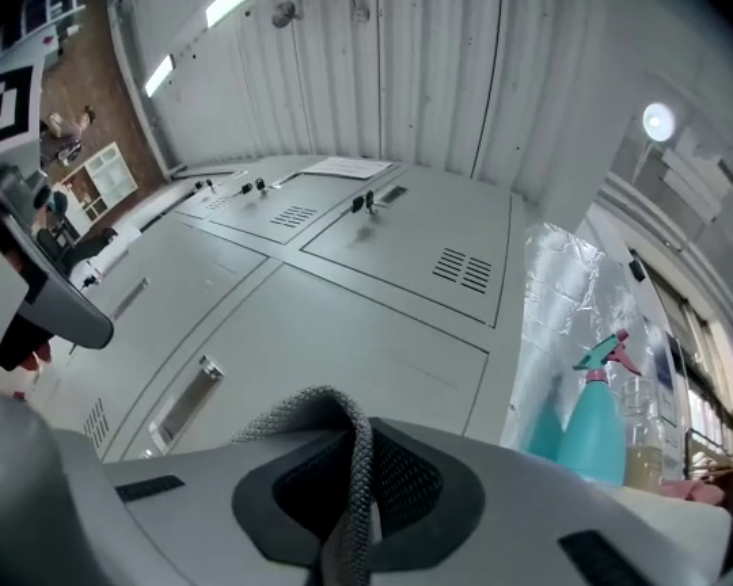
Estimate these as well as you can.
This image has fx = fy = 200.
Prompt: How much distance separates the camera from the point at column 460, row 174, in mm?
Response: Approximately 1375 mm

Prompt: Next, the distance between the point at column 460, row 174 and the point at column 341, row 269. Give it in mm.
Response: Approximately 1598 mm

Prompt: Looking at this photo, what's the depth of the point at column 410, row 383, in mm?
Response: Approximately 160 mm

